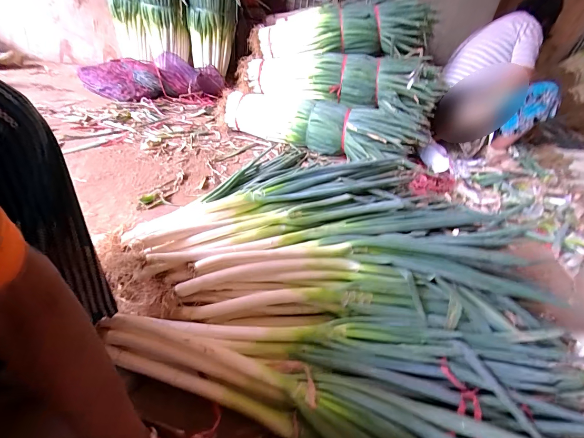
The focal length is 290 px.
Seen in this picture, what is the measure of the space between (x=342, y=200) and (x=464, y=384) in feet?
1.394

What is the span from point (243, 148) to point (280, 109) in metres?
0.254

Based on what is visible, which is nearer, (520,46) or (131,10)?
(520,46)

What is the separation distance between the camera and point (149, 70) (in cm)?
172.1

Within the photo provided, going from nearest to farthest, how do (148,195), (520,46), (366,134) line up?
(148,195), (366,134), (520,46)

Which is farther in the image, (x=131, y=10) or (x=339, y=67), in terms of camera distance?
(x=131, y=10)

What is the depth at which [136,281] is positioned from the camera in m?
0.537

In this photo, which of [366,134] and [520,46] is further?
[520,46]

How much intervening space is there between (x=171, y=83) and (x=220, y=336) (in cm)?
180.4

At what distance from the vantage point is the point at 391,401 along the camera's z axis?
0.450 m

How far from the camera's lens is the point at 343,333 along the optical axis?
1.739 feet

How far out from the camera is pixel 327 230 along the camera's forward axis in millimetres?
652

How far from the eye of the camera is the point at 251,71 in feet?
4.628

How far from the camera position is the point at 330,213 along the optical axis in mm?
684

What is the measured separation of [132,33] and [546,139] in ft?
9.933

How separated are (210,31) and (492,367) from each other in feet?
7.683

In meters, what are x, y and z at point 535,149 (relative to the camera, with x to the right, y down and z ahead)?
(1.337, -0.380, 1.606)

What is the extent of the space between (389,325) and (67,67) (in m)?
2.810

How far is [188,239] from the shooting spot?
23.92 inches

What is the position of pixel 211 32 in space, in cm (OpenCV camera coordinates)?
(-54.8, -127.8, 200.7)

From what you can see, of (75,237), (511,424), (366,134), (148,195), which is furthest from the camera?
(366,134)

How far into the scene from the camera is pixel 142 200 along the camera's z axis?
0.907 m

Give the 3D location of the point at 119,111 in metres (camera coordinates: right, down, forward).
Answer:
(-0.880, -0.550, 1.498)
